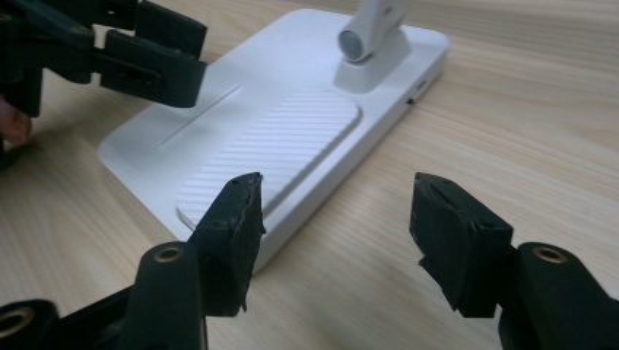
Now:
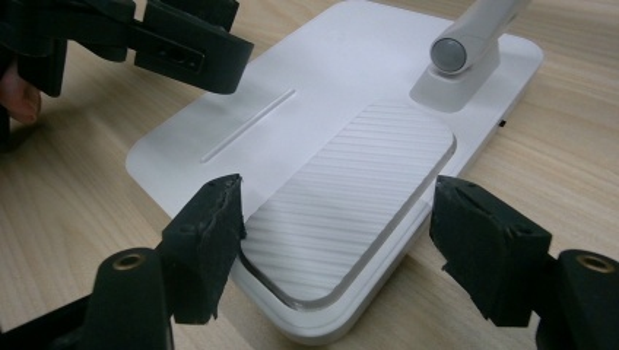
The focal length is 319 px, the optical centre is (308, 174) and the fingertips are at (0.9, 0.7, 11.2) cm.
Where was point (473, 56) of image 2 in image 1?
[368, 44]
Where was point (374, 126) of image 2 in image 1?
[295, 107]
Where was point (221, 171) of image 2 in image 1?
[175, 156]
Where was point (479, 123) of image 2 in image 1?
[384, 99]
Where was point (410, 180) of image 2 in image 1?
[316, 145]
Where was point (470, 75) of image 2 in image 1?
[375, 61]
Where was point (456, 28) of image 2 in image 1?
[350, 22]
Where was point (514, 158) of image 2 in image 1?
[425, 125]
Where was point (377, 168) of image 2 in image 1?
[291, 138]
